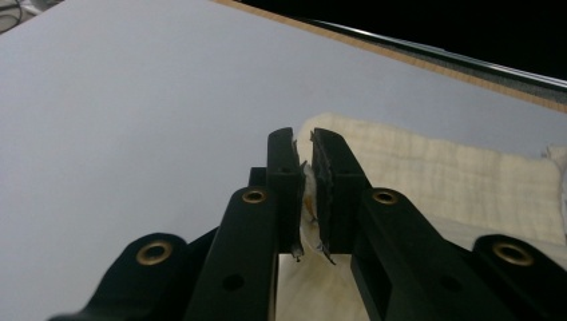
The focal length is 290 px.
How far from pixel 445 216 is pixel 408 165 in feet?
0.122

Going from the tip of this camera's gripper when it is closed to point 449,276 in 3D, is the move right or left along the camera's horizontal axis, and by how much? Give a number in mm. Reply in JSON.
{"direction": "right", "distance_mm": 19}

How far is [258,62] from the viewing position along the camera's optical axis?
0.769ft

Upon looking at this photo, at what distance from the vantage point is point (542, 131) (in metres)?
0.199

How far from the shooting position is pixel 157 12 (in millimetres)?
272

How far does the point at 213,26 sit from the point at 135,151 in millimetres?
143

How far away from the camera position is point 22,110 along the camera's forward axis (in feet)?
0.665

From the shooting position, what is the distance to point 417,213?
6.9 cm

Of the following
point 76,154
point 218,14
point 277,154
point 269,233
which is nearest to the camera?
point 269,233

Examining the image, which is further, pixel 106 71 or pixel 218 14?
pixel 218 14

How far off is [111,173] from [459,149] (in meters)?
0.220

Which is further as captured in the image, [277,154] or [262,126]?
[262,126]

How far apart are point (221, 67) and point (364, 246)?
195 millimetres

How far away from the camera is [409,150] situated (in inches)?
7.42

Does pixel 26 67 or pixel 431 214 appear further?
pixel 26 67

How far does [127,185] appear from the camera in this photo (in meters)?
0.171

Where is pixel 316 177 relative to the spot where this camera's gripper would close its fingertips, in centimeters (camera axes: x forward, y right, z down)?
(-1.3, 0.1, 0.4)

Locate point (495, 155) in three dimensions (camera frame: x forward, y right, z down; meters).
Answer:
(0.183, 0.134, -0.003)

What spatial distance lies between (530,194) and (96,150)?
26.4cm

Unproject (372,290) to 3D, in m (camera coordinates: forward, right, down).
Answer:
(0.070, 0.021, 0.031)

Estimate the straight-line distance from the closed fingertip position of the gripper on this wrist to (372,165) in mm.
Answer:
83

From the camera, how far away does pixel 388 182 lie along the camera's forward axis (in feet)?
0.571

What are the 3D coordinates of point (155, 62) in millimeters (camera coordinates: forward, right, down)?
(233, -103, -80)

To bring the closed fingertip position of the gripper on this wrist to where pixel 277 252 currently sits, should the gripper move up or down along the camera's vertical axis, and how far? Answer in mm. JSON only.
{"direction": "down", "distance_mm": 19}

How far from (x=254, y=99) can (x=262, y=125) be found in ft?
0.082

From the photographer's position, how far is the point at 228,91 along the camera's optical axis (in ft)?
0.705

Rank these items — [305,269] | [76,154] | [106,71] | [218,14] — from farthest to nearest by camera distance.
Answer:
[218,14] → [106,71] → [76,154] → [305,269]
